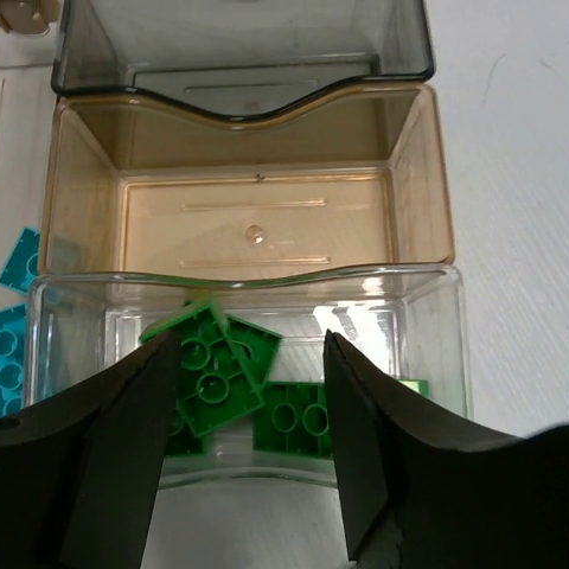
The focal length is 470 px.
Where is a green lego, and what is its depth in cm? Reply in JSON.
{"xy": [218, 391], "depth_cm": 18.8}
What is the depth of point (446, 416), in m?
0.083
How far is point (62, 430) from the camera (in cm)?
7.2
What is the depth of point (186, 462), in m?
0.191
